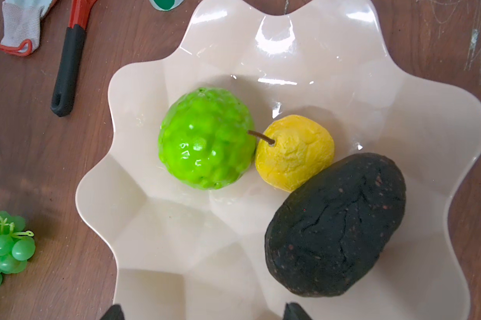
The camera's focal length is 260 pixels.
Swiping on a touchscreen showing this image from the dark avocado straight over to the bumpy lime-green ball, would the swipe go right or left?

Left

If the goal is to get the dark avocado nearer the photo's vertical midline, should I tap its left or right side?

Right

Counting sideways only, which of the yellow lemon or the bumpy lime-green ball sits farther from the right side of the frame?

The bumpy lime-green ball

